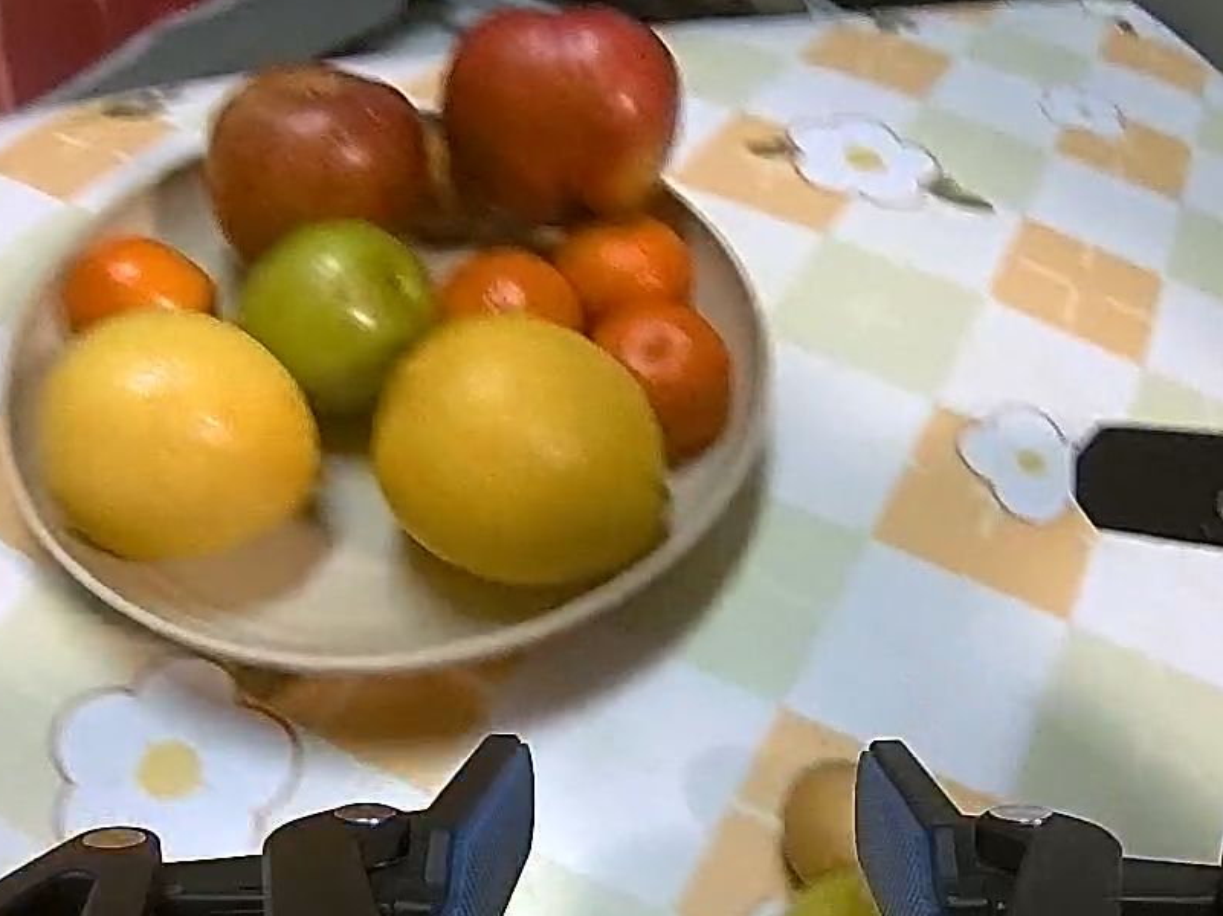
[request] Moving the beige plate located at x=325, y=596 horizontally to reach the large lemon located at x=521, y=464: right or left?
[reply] Right.
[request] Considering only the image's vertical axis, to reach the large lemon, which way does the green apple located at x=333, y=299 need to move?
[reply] Down.
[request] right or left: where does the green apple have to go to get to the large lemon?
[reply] Right.
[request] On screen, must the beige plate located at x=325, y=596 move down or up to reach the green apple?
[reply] Up.
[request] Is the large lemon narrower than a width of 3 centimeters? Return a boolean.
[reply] False
